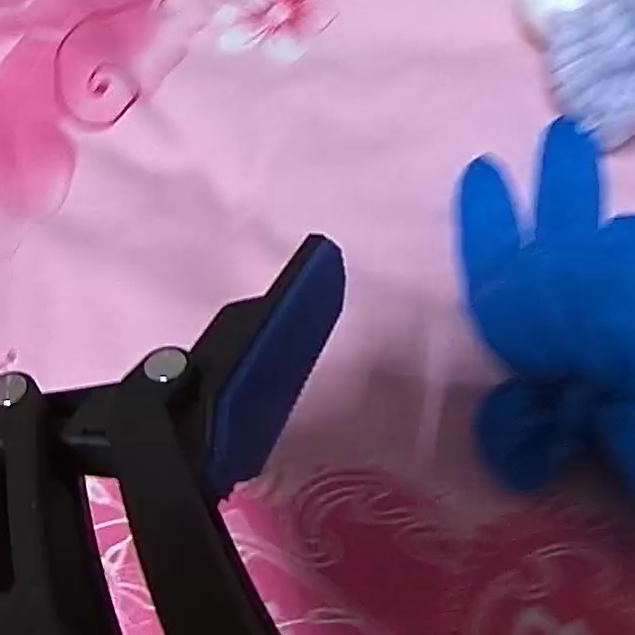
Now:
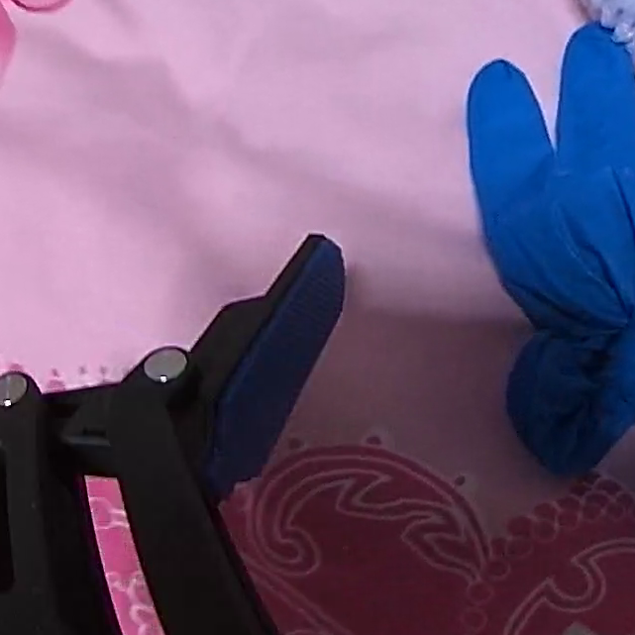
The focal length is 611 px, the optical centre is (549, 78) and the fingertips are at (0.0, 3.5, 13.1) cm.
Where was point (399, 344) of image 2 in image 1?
[399, 391]
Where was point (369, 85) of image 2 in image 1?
[374, 183]
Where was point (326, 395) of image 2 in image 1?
[342, 430]
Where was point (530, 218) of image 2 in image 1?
[506, 289]
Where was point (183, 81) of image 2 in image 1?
[221, 187]
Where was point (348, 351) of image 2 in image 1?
[358, 395]
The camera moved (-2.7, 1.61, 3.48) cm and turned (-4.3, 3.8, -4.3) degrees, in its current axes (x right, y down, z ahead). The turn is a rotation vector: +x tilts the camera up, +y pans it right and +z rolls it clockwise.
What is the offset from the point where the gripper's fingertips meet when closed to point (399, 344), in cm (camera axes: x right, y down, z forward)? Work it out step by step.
Same point in image 1: (399, 391)
Lens distortion: too large to triangulate
Depth by eye ≈ 12.8 cm
Right of the camera ≈ -3.4 cm
Down from the camera ≈ 6.1 cm
Offset = (right, down, depth) - fingertips = (-3.4, 6.1, 12.8) - (0.0, 3.5, 13.1) = (-3.4, 2.6, -0.3) cm
Between the fingers? no
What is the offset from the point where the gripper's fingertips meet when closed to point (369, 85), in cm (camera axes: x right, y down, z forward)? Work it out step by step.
Same point in image 1: (374, 183)
Lens distortion: small
With the camera's turn undone = (374, 183) rotated by (4.3, -3.8, 4.3) degrees = (325, 123)
Disparity in x = 325 - 369 = -44 px
Pixels from centre = 325 - 549 = -224 px
Depth = (focal length * move right - pixels from centre * move ahead) / disparity = (611 * (-2.7) - (-224) * 3.48) / (-44) = (-1649.7 - (-779.52)) / (-44) = -870.18 / (-44) = 19.8 cm
Right of the camera ≈ -6.0 cm
Down from the camera ≈ 0.2 cm
Offset = (right, down, depth) - fingertips = (-6.0, 0.2, 19.8) - (0.0, 3.5, 13.1) = (-6.0, -3.3, 6.7) cm
Between the fingers? no
